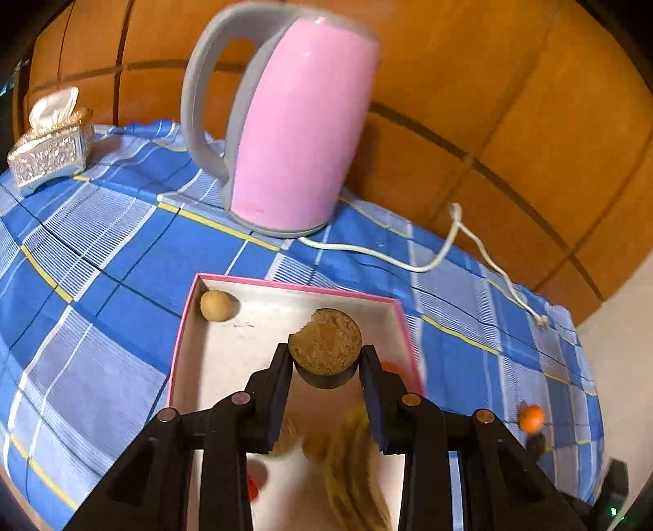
Query: Range to pixel (398, 469)? Write numbers in words.
Result: sixteen centimetres
Query: what depth is the banana located at (354, 457) at
Write numbers in words.
Result: twelve centimetres
Query: Need the farther of pixel (365, 491) and the pink kettle located at (294, 131) from the camera.
Result: the pink kettle located at (294, 131)
Query: At what distance from the camera does the round brown fruit located at (326, 343) appear? Write numbers in words.
Result: ten centimetres
